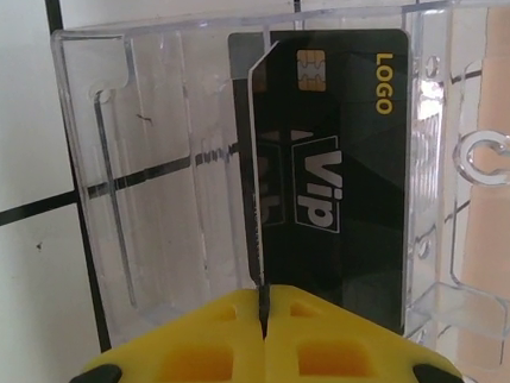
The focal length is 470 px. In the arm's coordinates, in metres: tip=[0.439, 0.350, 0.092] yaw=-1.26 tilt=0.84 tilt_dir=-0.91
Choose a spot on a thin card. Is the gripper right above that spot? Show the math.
Thin card: at (255, 187)
Spot straight below the gripper: (91, 225)
Offset right in the picture ≈ 0.038 m
Offset up in the picture ≈ 0.010 m
Picture right, in the arm's axes = (cos(yaw), sin(yaw)) = (cos(-1.26), sin(-1.26)) = (0.306, -0.952)
Picture up, in the arm's axes = (-sin(yaw), cos(yaw)) = (0.952, 0.306)
Move = offset right × picture right + offset up × picture up = 0.038 × (0.306, -0.952) + 0.010 × (0.952, 0.306) = (0.021, -0.033) m
Goal = tip + move = (0.439, 0.350) + (0.021, -0.033) = (0.460, 0.317) m
Distance to move = √(0.021² + (-0.033)²) = 0.039 m
Lined up (within 0.02 m)? 0.039 ≥ 0.02, so no
